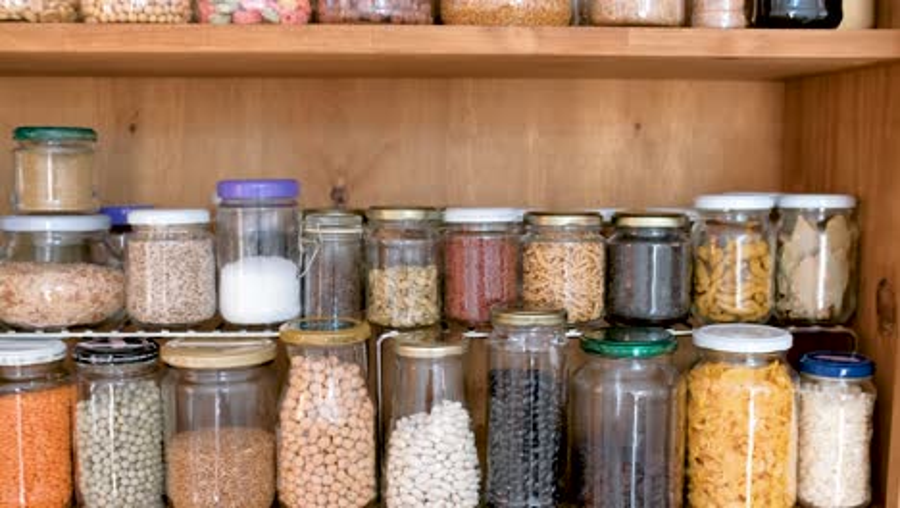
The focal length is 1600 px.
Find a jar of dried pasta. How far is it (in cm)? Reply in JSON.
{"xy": [733, 258], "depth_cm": 159.3}
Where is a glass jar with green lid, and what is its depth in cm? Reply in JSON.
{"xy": [54, 170], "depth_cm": 158.2}
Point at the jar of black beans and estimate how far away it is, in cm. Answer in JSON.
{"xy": [649, 268], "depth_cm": 158.6}
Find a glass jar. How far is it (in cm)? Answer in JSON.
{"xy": [258, 251], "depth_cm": 162.7}
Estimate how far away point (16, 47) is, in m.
1.465
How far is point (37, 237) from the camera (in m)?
1.594
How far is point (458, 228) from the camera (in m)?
1.603
